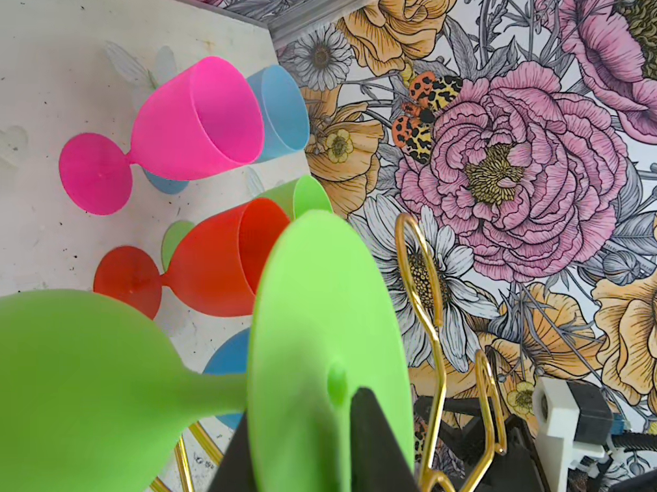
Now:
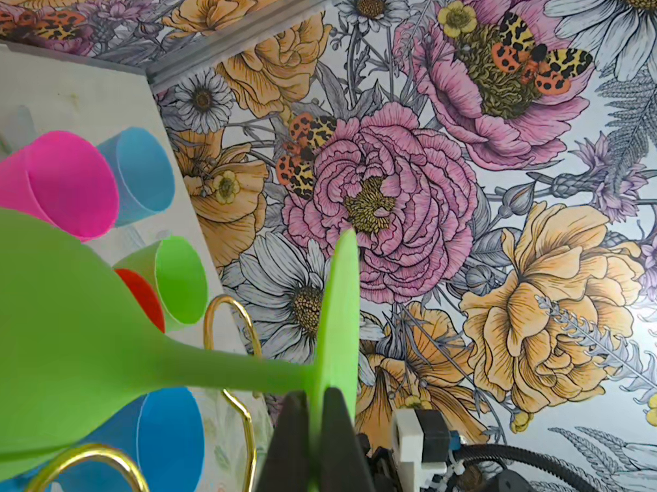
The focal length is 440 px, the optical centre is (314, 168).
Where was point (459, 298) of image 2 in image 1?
[592, 285]
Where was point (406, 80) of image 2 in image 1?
[549, 37]
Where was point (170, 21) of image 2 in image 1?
out of view
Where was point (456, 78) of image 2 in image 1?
[613, 35]
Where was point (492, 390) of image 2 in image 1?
[623, 391]
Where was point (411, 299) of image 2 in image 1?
[533, 280]
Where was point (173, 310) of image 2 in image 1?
hidden
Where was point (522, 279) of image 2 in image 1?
out of view
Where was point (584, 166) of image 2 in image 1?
out of view
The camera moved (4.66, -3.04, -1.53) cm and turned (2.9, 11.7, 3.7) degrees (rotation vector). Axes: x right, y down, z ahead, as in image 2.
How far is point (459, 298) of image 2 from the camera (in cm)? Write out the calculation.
In image 1: (592, 285)
Lens distortion: small, but non-square pixels can throw off triangulation
Depth: about 79.9 cm
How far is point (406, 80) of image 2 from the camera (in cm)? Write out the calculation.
In image 1: (549, 37)
Lens distortion: small, but non-square pixels can throw off triangulation
Depth: about 78.3 cm
